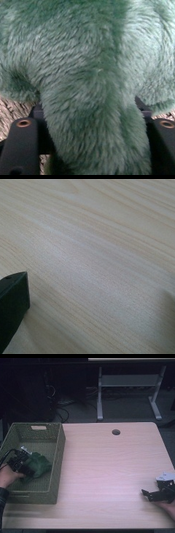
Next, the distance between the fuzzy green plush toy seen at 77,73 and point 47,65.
1.4 cm
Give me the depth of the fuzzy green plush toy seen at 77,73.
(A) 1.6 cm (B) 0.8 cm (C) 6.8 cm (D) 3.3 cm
(C)
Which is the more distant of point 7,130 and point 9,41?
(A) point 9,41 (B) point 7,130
(B)
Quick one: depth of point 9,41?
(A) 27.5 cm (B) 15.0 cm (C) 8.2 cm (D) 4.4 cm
(C)
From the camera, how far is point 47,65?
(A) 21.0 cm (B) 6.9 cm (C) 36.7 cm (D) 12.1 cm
(B)
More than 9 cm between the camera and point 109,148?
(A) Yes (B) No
(B)
